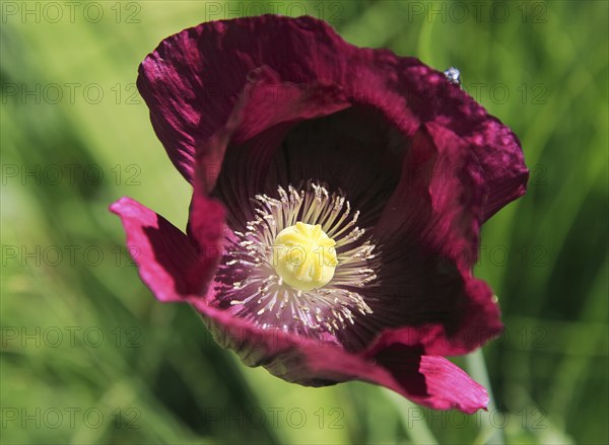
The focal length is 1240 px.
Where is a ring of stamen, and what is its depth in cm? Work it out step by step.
Location: (305, 276)
Edge pixels: (217, 296), (365, 237)
Apparent size = sqrt((365 - 217)**2 + (296 - 237)**2) = 159 px
Physical size ~ 3.6 cm
Depth = focal length * physical size / apparent size = 1240 * 3.6 / 159 = 28.1 cm
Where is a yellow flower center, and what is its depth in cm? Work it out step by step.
Location: (305, 256)
Edge pixels: (290, 226), (319, 287)
Apparent size = sqrt((319 - 290)**2 + (287 - 226)**2) = 68 px
Physical size ~ 1.5 cm
Depth = focal length * physical size / apparent size = 1240 * 1.5 / 68 = 27.4 cm
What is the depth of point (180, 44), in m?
0.25
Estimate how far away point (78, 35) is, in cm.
33.4
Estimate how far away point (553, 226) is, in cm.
34.5
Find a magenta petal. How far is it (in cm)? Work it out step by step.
Location: (346, 365)
Edge pixels: (192, 302), (486, 395)
Apparent size = sqrt((486 - 192)**2 + (395 - 302)**2) = 308 px
Physical size ~ 5.9 cm
Depth = focal length * physical size / apparent size = 1240 * 5.9 / 308 = 23.8 cm
